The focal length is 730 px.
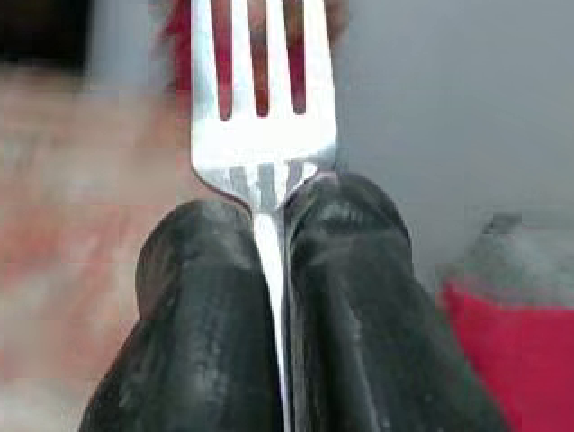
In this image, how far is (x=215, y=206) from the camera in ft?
0.313

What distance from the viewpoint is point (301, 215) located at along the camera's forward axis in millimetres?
96

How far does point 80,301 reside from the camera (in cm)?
35.5

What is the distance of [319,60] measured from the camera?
0.409 feet

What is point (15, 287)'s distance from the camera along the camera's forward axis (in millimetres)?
352

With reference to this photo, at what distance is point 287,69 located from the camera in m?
0.125

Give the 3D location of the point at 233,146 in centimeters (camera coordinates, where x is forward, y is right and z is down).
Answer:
(11.4, -0.9, -1.0)

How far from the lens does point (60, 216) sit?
0.440 meters

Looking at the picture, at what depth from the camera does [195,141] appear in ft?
0.378

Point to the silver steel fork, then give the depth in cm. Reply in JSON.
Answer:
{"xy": [278, 76], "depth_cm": 12.2}
